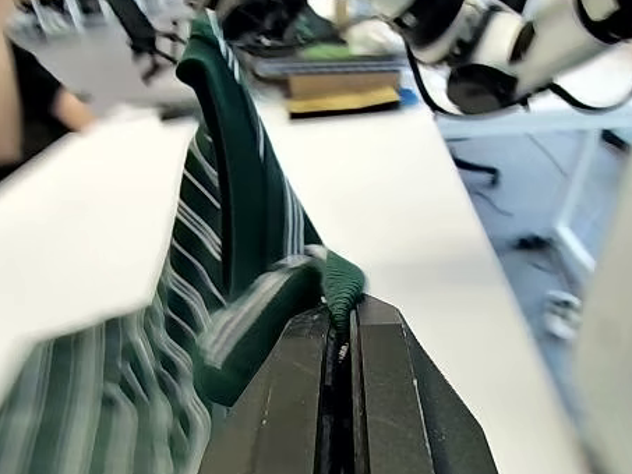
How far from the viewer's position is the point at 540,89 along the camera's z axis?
42.5cm

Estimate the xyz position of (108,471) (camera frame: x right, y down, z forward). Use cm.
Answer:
(-14.0, 15.8, 26.7)

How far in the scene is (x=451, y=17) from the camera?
40.9 cm

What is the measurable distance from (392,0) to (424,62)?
0.070 metres

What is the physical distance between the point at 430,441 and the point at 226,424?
2.9 centimetres

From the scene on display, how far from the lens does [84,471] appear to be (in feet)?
0.885

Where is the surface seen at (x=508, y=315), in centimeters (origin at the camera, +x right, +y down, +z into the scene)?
(17.5, 7.2, 37.7)

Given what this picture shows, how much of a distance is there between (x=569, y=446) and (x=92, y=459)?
1.077 feet

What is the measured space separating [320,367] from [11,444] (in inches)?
13.52

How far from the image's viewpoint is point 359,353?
69mm

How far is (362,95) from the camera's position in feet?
2.898

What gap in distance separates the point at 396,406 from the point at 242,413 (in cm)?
2.3

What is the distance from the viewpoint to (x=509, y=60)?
0.412 metres

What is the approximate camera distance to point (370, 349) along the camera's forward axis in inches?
2.68

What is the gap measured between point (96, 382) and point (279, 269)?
0.308 meters

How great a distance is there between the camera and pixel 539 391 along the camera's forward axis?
30.9cm

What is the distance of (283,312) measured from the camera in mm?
94

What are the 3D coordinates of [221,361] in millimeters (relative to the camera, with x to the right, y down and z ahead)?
(-21, 28, 92)
